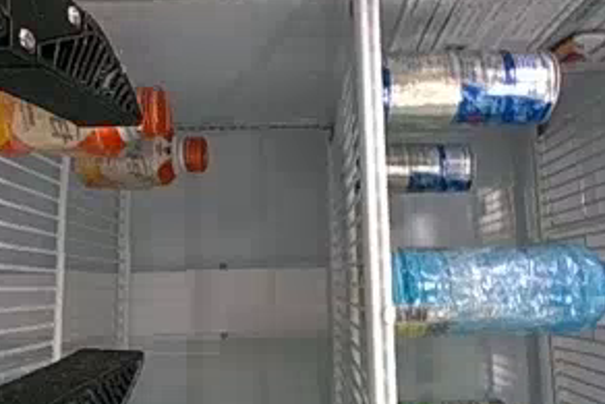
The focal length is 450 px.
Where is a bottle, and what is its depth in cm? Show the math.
Position in the image: (541, 286)
Endpoints: (522, 250), (524, 330)
Span in the image = √((524 - 522)² + (330 - 250)²) = 80 px
Actual span ≈ 5.6 cm
Distance = focal length · actual span / span in the image = 450 · 5.6 / 80 = 31.5 cm
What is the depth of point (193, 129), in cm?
60.6
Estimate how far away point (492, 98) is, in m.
0.31
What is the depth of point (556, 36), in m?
0.39
